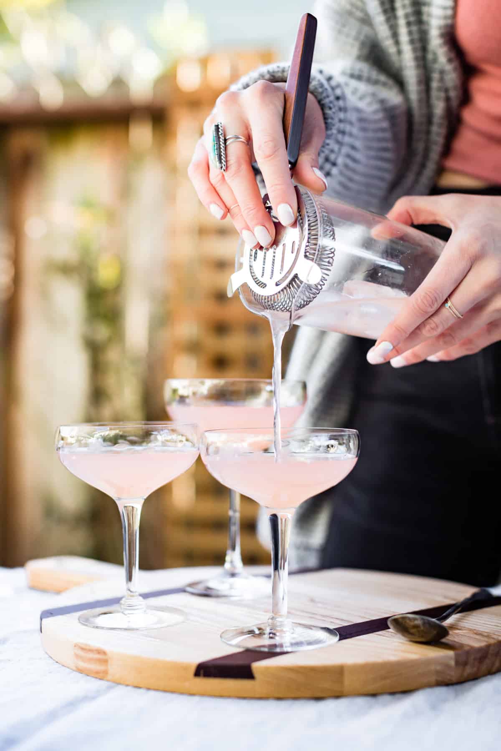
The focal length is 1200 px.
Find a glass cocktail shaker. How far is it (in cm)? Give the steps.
Location: (334, 268)
Edges: (231, 277), (436, 259)
Size in the image = √((436 - 231)² + (277 - 259)²) = 206 px
Physical size ≈ 13.4 cm
Distance from the camera = focal length × physical size / size in the image = 1200 × 13.4 / 206 = 78.1 cm
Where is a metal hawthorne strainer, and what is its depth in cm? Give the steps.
Location: (289, 259)
Edges: (259, 306), (324, 210)
Size in the image = √((324 - 259)² + (306 - 210)²) = 116 px
Physical size ≈ 7.3 cm
Distance from the camera = focal length × physical size / size in the image = 1200 × 7.3 / 116 = 75.5 cm
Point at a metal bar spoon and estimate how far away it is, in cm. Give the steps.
Location: (429, 624)
Edges: (396, 633), (493, 596)
Size in the image = √((493 - 396)² + (633 - 596)²) = 104 px
Physical size ≈ 6.1 cm
Distance from the camera = focal length × physical size / size in the image = 1200 × 6.1 / 104 = 70.4 cm
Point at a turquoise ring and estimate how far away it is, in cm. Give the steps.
Location: (218, 147)
Edges: (217, 122), (221, 171)
Size in the image = √((221 - 217)² + (171 - 122)²) = 49 px
Physical size ≈ 3.2 cm
Distance from the camera = focal length × physical size / size in the image = 1200 × 3.2 / 49 = 78.4 cm
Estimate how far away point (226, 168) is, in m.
0.78
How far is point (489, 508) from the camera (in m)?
1.03
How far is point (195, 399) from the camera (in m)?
0.94
